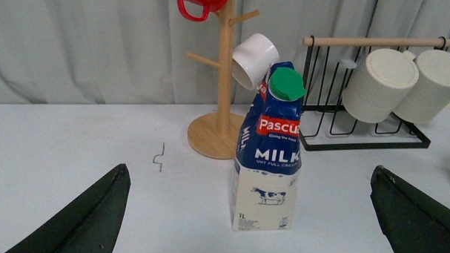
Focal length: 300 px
Current distance from fingertips to the milk?
roughly 18.8 centimeters
